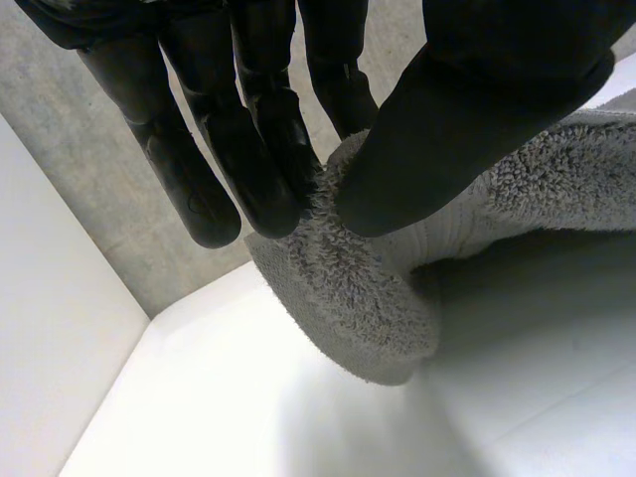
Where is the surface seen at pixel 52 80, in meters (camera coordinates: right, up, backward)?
(-0.403, 0.244, -0.585)

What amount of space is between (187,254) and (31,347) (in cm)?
27.6

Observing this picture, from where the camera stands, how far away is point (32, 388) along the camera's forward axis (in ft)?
1.357

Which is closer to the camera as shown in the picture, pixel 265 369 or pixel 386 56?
pixel 265 369

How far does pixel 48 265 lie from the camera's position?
0.526 meters

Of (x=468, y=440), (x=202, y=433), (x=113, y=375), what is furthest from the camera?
(x=113, y=375)

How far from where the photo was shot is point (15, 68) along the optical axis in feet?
1.881

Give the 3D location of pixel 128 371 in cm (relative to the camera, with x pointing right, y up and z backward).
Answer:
(-25.5, -17.3, -51.9)

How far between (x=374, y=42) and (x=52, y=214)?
1.904ft

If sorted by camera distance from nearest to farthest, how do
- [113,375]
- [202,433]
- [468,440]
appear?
1. [468,440]
2. [202,433]
3. [113,375]

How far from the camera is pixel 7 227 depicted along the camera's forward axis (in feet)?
1.610

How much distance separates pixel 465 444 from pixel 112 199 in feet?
2.055

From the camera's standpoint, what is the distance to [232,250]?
687mm

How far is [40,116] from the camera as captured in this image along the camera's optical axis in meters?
0.593

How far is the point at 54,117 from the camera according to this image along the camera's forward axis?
0.596 m

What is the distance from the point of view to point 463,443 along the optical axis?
0.670 feet

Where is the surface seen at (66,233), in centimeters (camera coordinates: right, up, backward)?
(-38.8, 1.3, -59.4)

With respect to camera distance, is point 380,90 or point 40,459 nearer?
point 40,459

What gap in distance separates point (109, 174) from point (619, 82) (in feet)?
2.787

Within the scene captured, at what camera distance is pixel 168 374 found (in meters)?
0.463

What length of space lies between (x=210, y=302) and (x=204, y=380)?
0.671 feet

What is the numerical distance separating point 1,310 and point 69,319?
9.4cm

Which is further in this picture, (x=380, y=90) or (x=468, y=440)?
(x=380, y=90)
